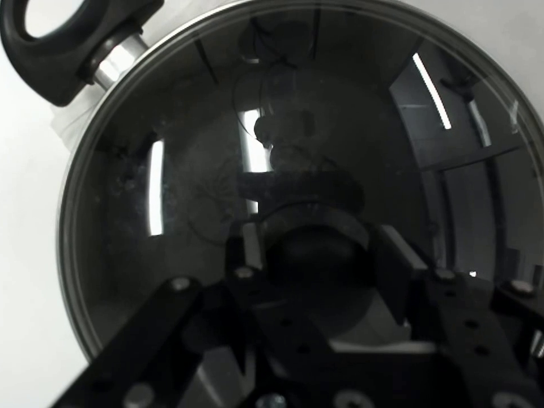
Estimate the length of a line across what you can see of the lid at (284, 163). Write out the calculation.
True size: about 23.7 cm
Edges: (65, 192), (543, 130)
Size in pixels = sqrt((543 - 65)^2 + (192 - 130)^2) = 482 px
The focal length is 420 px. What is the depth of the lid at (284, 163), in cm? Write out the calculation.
Depth = focal length * true size / size in pixels = 420 * 23.7 / 482 = 20.7 cm
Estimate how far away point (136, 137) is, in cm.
21.5
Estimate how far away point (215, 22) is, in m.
0.200
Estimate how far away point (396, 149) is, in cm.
21.1
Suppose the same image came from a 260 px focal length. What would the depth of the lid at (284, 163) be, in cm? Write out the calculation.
Depth = focal length * true size / size in pixels = 260 * 23.7 / 482 = 12.8 cm
